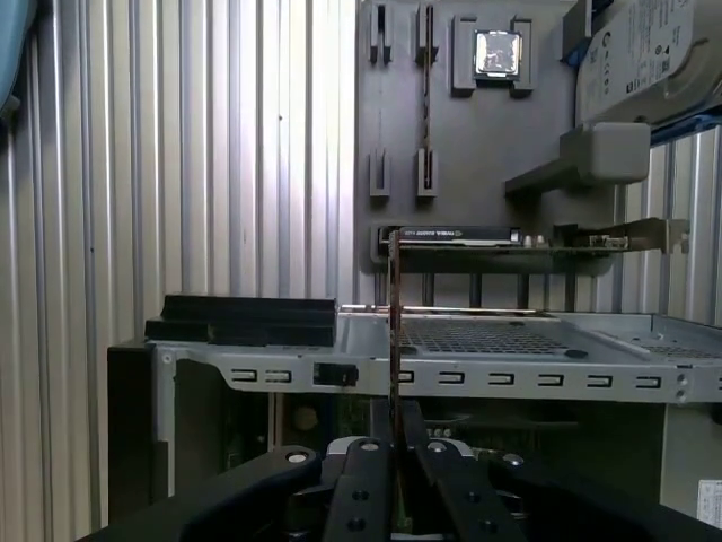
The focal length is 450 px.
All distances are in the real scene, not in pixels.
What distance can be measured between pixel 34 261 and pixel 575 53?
45.8cm

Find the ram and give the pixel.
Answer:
[394, 317]

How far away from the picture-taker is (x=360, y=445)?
4.79 inches

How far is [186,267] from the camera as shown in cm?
36.1

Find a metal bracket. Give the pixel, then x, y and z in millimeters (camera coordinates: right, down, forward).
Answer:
(659, 235), at (166, -23, 247)

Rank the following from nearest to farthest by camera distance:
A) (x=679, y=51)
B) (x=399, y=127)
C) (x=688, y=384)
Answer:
(x=688, y=384)
(x=679, y=51)
(x=399, y=127)

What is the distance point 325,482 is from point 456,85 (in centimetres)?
31.3

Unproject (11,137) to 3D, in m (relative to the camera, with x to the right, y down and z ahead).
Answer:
(-0.281, -0.111, 0.354)

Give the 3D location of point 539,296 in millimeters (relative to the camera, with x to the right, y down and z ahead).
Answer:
(146, 17, 366)

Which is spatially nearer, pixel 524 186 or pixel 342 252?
pixel 524 186

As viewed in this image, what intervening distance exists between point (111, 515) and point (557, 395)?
20.8cm

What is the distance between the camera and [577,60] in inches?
13.54

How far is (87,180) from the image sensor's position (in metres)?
0.36

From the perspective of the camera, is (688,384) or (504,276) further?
(504,276)

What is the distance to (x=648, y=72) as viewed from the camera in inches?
10.43

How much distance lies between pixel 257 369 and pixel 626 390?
0.537 feet

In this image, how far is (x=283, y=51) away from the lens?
353 mm

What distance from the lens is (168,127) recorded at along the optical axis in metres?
0.35

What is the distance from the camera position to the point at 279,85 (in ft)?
1.16
